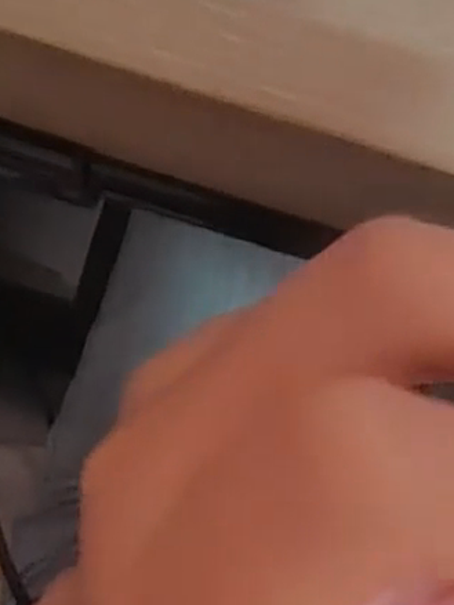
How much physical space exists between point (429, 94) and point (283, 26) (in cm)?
2.7

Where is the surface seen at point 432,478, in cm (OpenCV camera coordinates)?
(1.9, 1.6, 7.7)

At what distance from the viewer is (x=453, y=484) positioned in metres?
0.077

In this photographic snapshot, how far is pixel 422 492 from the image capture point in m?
0.076

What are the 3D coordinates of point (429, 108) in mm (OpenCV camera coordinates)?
(34, -32, 139)

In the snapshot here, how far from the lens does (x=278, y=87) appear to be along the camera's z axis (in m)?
0.136

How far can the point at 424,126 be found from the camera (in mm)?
138

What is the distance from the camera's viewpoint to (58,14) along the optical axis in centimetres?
13.8

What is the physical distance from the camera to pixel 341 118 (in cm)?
13.6

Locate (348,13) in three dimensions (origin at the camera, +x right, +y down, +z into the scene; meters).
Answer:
(0.034, -0.080, 0.234)

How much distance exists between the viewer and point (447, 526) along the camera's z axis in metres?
0.076

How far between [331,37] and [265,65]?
1.2 cm

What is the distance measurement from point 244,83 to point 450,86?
3.5 cm

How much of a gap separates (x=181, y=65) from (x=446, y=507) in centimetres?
8.7

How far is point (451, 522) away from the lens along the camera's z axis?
7.6 centimetres

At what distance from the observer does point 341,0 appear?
0.234m

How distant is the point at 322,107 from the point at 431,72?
0.068 ft
